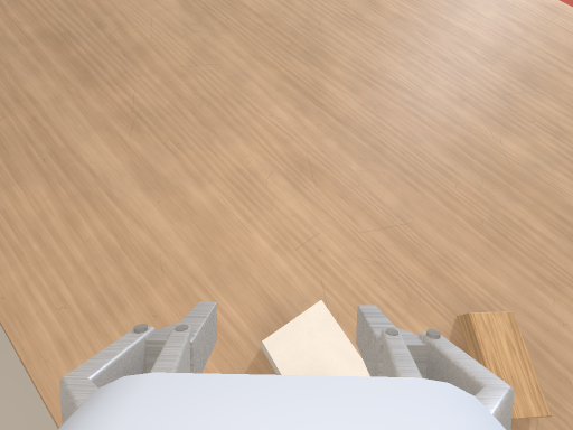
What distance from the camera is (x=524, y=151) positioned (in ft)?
1.352

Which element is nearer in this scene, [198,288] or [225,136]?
[198,288]

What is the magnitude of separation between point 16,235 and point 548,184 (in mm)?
627

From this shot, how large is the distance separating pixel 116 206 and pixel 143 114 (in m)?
0.135

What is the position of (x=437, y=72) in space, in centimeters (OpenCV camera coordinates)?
(24.1, -22.8, 47.5)

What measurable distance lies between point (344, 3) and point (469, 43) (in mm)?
232

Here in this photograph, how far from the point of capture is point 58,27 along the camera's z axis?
44.8 centimetres

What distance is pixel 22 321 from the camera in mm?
267

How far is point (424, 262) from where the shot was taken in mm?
325

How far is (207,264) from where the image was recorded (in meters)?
0.304

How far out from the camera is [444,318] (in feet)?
0.981

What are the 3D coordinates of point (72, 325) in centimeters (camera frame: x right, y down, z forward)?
(-19.4, 10.0, 26.9)

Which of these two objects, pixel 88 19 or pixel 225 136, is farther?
pixel 88 19

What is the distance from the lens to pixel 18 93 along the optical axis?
38.4cm

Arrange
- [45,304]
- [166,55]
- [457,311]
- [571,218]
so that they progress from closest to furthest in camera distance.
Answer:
[45,304] → [457,311] → [571,218] → [166,55]

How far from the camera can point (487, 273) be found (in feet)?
1.066

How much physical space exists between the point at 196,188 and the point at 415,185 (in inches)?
10.50
